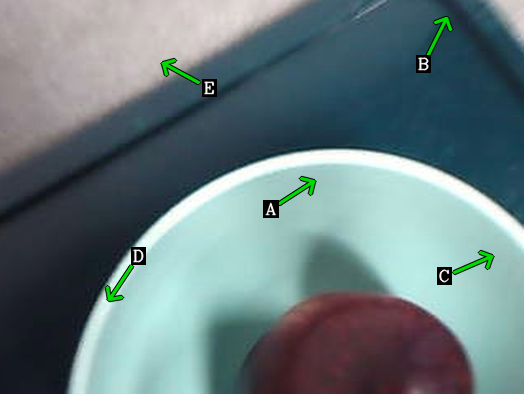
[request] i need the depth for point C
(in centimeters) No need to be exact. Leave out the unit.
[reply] 20
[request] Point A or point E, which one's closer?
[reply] point A
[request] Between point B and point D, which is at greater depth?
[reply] point B
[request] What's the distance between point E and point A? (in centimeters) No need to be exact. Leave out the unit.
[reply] 8
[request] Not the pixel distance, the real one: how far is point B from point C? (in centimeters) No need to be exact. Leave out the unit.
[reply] 11
